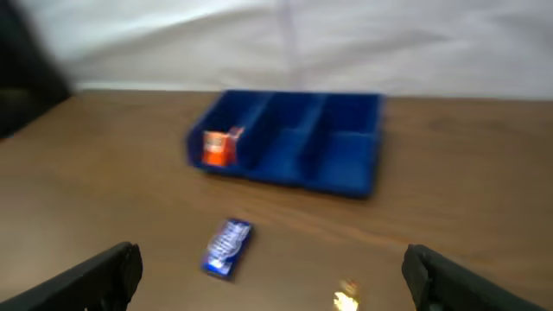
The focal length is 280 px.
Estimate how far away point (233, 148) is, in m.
0.432
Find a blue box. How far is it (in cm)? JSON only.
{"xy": [308, 143], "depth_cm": 42.4}
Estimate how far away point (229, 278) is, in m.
0.356
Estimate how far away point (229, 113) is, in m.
0.561
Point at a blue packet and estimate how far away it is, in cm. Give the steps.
Location: (227, 245)
Endpoints: (212, 275), (240, 220)
Apparent size = sqrt((240 - 212)^2 + (275 - 220)^2) = 62 px
Real size ≈ 7.7 cm
Distance from the camera = focal length * real size / apparent size = 280 * 7.7 / 62 = 34.8 cm
